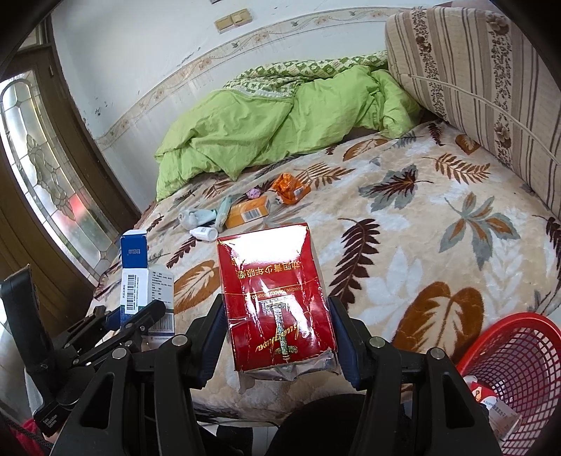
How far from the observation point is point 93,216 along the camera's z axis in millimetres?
849

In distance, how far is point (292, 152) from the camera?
672 millimetres

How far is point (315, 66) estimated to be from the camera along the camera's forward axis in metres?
0.626

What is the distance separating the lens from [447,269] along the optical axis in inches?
7.70

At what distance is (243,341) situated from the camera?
0.098m

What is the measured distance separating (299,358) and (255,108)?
29.97 inches

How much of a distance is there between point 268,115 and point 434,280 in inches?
26.88

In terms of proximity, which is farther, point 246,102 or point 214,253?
point 246,102

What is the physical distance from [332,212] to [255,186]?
0.911 feet

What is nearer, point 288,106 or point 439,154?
point 439,154

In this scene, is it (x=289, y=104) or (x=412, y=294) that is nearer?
(x=412, y=294)

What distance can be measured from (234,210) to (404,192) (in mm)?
357

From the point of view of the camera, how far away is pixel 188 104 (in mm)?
861

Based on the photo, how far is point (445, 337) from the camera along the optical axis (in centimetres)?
15.4

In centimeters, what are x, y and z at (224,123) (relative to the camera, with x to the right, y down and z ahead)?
(-17.6, -40.4, 63.9)

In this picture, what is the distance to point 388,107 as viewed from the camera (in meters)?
0.497

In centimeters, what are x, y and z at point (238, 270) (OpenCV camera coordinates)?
(-2.1, 1.5, 11.3)

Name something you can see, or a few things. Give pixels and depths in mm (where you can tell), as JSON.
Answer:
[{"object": "red mesh basket", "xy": [519, 354]}, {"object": "red cigarette pack", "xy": [277, 302], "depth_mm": 106}, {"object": "orange barcoded box", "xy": [249, 212], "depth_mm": 451}]
